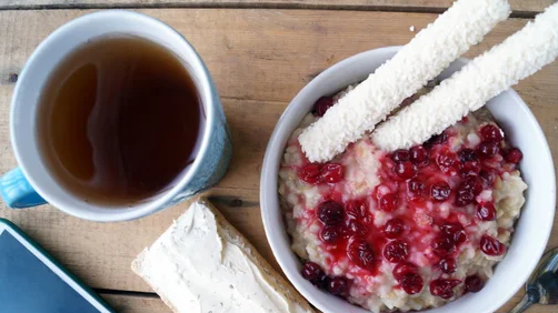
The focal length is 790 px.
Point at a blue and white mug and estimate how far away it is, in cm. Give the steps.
Pixel: (25, 121)
Endpoints: (11, 143), (216, 94)
Size in the image = √((216 − 11)² + (143 − 94)²) = 211 px
Real size ≈ 10.9 cm
Depth = focal length × real size / size in the image = 790 × 10.9 / 211 = 40.8 cm
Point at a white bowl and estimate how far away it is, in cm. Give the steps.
Pixel: (505, 271)
Endpoints: (262, 167), (545, 246)
Size in the image = √((545 − 262)² + (246 − 167)²) = 294 px
Real size ≈ 16.8 cm
Depth = focal length × real size / size in the image = 790 × 16.8 / 294 = 45.1 cm
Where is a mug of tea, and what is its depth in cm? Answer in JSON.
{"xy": [113, 121], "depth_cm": 43.9}
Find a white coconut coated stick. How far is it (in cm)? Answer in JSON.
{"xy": [491, 73], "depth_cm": 41.4}
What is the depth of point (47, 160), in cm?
41.5
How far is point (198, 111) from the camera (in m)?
0.433
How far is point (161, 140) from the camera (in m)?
0.440
